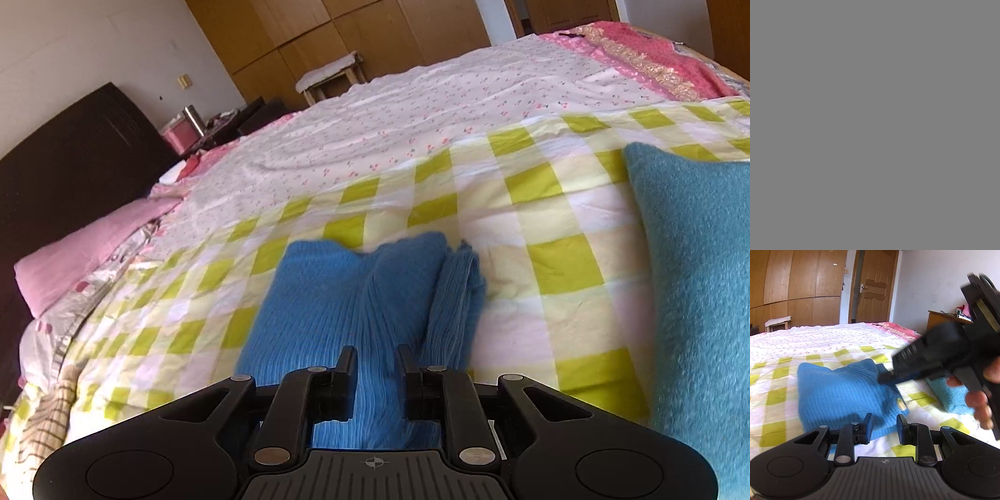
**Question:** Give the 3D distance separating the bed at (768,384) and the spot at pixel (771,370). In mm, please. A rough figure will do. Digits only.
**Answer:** 95

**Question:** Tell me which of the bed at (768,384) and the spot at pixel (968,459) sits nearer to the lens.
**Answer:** spot at pixel (968,459)

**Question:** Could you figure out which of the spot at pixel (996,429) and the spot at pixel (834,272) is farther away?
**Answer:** spot at pixel (834,272)

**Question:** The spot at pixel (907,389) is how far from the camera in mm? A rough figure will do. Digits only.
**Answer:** 368

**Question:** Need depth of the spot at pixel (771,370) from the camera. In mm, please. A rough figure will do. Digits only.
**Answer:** 382

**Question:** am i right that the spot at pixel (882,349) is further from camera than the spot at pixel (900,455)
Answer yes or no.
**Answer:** Yes

